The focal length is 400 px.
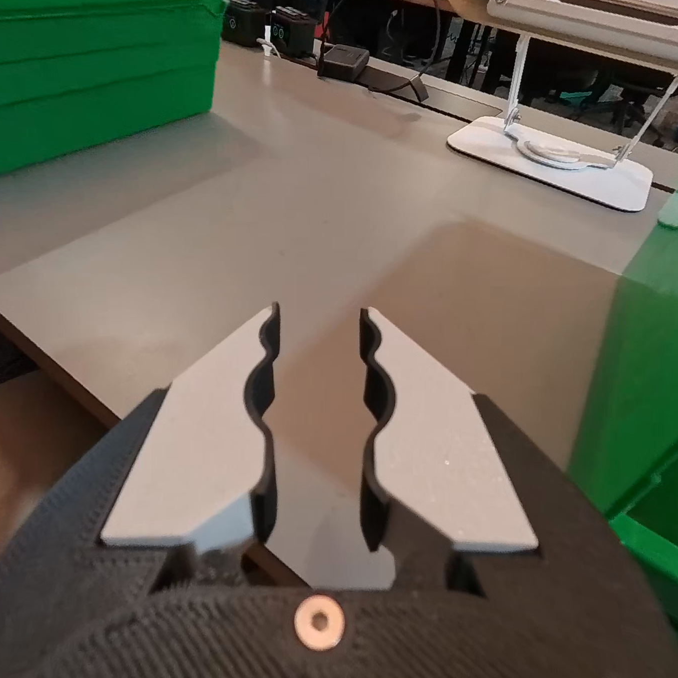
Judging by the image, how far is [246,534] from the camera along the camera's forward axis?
70 millimetres

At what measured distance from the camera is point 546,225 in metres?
0.389

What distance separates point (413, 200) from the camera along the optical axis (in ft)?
1.268

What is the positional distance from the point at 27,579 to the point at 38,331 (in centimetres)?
20.3

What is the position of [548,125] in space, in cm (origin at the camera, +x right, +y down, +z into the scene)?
(30.4, -31.1, 60.8)

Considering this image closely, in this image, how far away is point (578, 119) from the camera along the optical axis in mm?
3149

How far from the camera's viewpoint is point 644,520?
7.61 inches

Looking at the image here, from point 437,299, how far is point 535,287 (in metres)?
0.086

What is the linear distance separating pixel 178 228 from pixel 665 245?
31.6cm

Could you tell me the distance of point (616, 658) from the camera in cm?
5.1

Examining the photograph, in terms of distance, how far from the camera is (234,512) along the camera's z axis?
0.066m

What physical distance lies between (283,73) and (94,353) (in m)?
0.575

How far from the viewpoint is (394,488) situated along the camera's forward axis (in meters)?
0.071

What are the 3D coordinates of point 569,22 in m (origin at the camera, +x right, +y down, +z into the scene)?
(0.200, -0.276, 0.366)

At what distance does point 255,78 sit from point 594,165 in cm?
46.2

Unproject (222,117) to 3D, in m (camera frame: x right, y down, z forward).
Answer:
(-0.135, -0.252, 0.458)

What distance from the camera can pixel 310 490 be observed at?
0.178 metres
